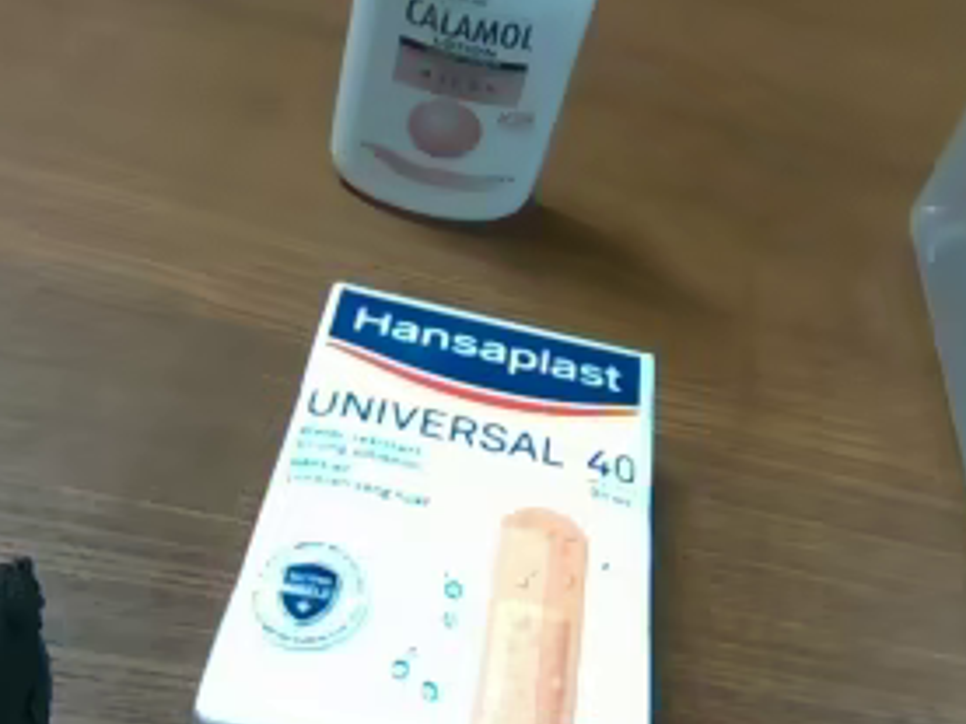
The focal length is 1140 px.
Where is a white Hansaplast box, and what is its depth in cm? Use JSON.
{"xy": [425, 704], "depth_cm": 20.3}
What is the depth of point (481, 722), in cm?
20.4
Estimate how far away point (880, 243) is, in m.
0.404
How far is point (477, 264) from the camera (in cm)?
34.1
